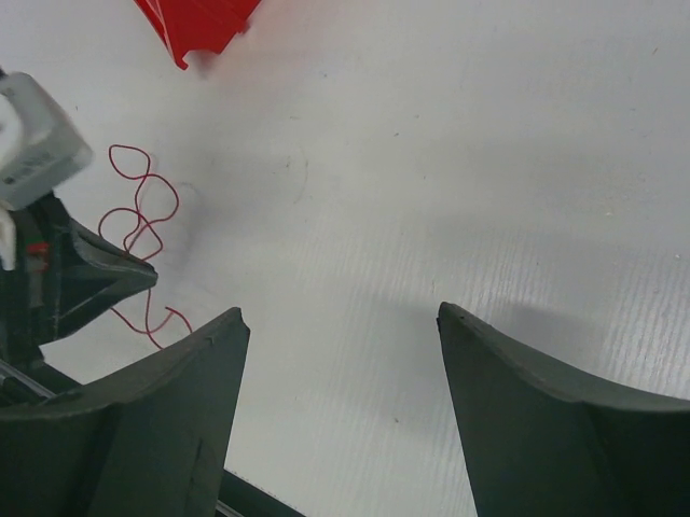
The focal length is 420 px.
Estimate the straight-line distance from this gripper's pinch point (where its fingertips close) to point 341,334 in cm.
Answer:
13.8

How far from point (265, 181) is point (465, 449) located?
0.841 ft

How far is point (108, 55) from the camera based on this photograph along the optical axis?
442mm

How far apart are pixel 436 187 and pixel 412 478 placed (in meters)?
0.181

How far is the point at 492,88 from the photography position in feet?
0.845

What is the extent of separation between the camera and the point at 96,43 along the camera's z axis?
0.454 metres

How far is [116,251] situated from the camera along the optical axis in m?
0.271

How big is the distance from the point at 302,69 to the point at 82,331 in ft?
1.058

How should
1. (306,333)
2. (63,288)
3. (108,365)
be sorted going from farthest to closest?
(108,365)
(306,333)
(63,288)

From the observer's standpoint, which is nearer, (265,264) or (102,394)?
(102,394)

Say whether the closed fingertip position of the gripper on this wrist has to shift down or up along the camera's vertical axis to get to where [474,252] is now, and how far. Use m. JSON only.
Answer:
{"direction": "up", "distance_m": 0.024}

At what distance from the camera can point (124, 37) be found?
1.420ft

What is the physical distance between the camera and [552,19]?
0.811 ft

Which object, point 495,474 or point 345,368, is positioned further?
point 345,368

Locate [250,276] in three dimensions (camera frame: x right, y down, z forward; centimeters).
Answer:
(-7.4, 1.0, 32.3)

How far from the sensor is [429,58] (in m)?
0.278

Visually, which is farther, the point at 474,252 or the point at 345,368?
the point at 345,368

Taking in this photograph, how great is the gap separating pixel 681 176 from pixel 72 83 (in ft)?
1.853

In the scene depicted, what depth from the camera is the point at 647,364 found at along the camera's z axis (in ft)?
0.681

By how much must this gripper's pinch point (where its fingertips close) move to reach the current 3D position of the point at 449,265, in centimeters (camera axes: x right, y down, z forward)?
(6.5, -1.6, 10.8)

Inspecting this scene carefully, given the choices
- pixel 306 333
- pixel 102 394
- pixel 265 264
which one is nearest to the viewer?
pixel 102 394

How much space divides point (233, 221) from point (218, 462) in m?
0.247

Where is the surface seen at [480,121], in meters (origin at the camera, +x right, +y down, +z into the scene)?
(0.083, -0.089, 0.258)

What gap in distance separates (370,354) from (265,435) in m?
0.102

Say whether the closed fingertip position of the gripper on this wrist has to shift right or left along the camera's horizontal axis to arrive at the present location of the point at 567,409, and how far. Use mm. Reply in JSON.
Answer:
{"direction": "right", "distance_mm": 36}

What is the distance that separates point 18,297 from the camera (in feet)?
0.687

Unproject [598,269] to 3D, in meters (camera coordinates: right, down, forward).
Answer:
(0.136, 0.003, 0.222)
